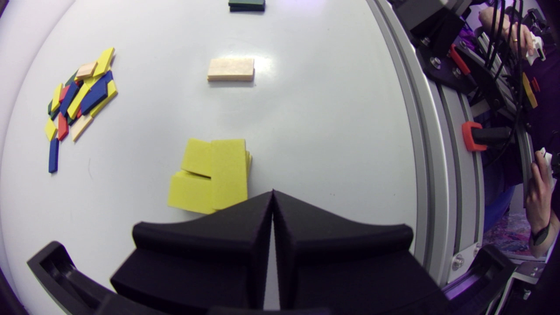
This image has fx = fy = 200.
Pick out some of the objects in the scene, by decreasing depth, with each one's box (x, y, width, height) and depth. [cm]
natural wooden block: [207, 58, 47, 23], 15.9 cm
yellow block: [89, 80, 29, 37], 15.3 cm
yellow block: [181, 138, 30, 39], 12.2 cm
yellow block: [211, 139, 37, 71], 11.7 cm
yellow block: [168, 171, 47, 43], 11.5 cm

